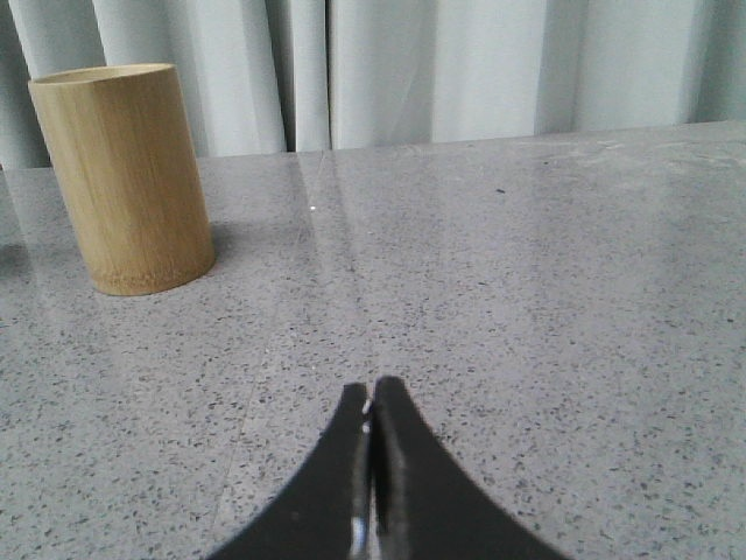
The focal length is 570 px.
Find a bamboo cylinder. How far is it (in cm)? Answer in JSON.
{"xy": [122, 175], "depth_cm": 32.4}
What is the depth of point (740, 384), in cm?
24.5
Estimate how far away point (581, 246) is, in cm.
38.0
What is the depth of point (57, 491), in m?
0.216
